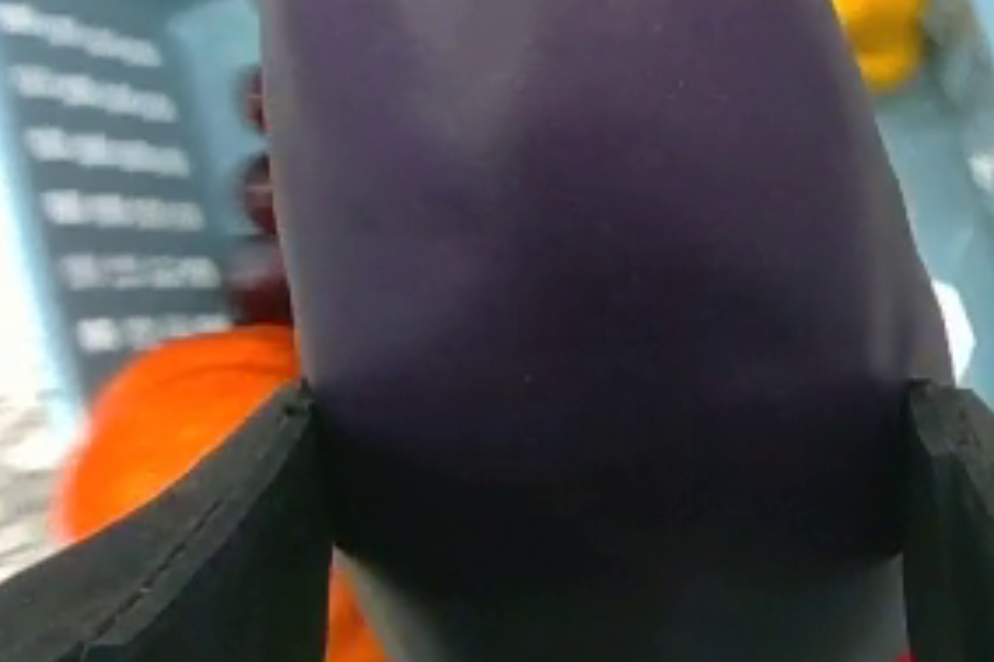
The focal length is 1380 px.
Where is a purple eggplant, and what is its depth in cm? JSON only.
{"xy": [575, 92], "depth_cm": 11.3}
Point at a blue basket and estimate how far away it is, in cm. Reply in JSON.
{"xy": [96, 61], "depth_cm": 33.1}
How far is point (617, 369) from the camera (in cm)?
12.0
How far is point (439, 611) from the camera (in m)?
0.13
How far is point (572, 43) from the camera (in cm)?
11.2
